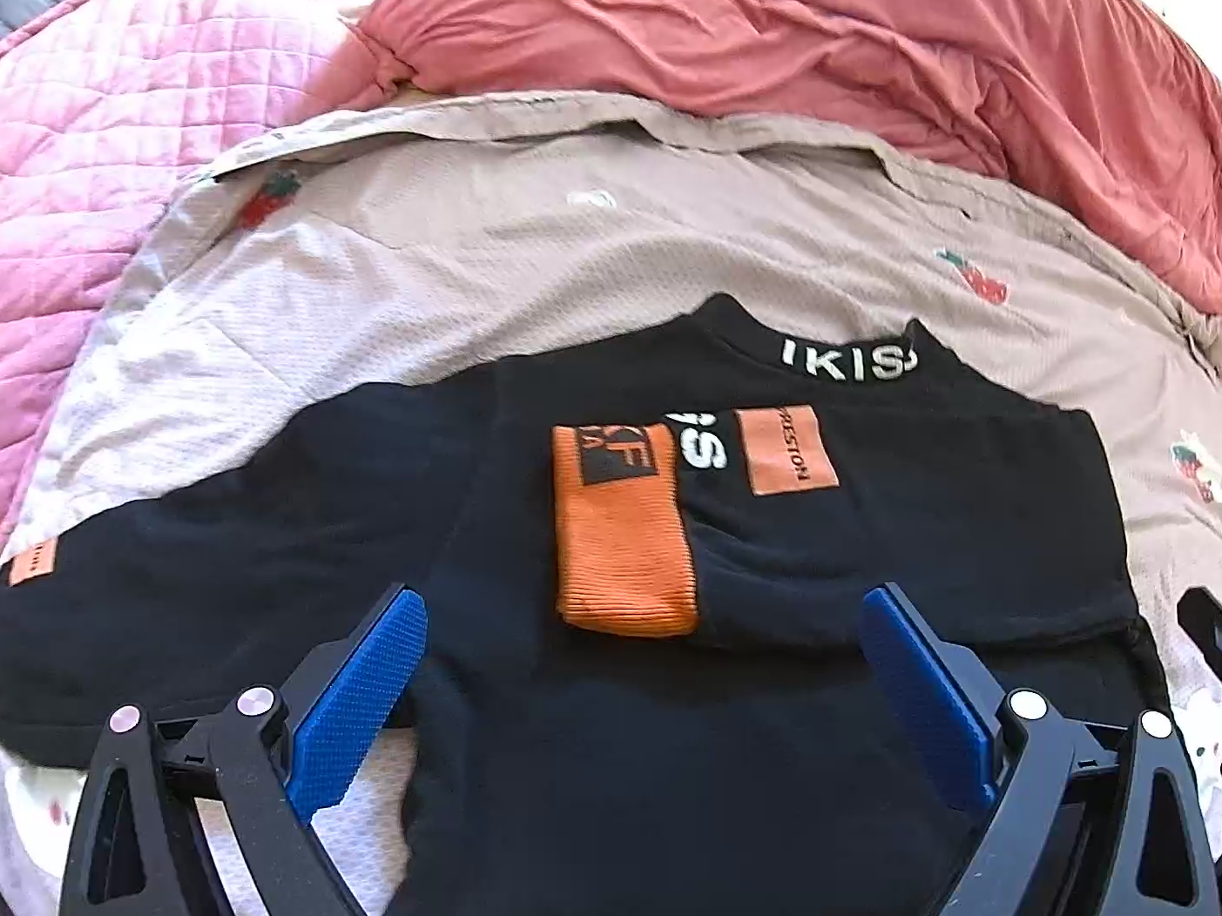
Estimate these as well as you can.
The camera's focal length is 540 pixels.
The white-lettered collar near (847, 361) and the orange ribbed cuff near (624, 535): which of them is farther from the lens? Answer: the white-lettered collar
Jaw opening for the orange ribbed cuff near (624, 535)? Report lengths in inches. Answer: about 1.9 in
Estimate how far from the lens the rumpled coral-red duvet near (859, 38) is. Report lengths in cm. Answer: about 38.6 cm
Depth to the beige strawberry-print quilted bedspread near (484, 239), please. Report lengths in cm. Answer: about 31.4 cm
